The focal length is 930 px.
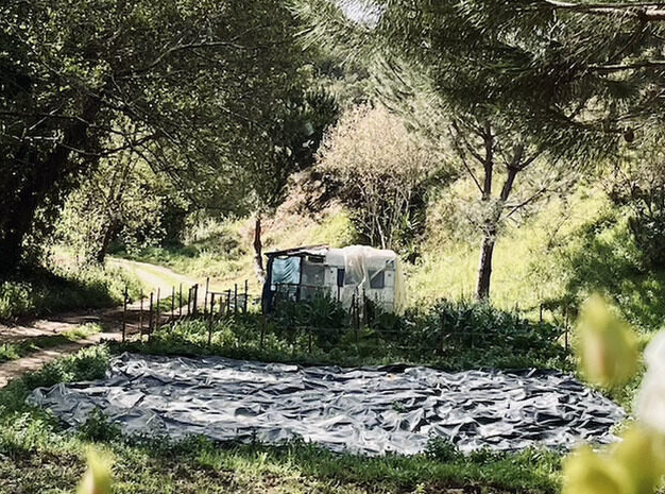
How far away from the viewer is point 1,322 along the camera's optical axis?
1232 cm

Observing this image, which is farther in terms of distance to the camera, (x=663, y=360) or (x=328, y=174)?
(x=328, y=174)

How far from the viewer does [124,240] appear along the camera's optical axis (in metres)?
23.4

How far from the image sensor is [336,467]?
6.22 meters

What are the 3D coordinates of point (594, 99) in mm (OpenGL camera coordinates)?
(1018, 577, -3620)

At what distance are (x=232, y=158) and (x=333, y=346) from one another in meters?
3.26

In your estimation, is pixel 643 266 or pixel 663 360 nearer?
pixel 663 360

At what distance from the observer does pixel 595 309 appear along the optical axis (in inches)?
13.5

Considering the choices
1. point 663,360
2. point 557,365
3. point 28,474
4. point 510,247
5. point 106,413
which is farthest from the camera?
point 510,247

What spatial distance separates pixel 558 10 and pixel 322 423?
5048 millimetres

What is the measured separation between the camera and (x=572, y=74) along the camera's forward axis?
133 inches

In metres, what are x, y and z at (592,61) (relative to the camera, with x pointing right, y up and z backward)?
(0.93, 0.67, -3.34)

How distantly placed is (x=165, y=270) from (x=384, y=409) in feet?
45.4

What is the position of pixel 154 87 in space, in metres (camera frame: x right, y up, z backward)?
(-2.38, 2.14, -12.32)

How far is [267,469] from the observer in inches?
245

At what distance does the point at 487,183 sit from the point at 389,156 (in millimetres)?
4536

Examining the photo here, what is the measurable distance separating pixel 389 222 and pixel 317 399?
34.0ft

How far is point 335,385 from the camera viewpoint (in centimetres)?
899

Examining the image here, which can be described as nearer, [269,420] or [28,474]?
[28,474]

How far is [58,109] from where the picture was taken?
1238 cm

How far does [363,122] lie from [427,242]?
2.70 metres

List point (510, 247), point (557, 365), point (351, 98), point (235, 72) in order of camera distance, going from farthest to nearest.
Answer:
point (351, 98), point (510, 247), point (235, 72), point (557, 365)

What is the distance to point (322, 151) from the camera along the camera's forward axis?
2127 cm
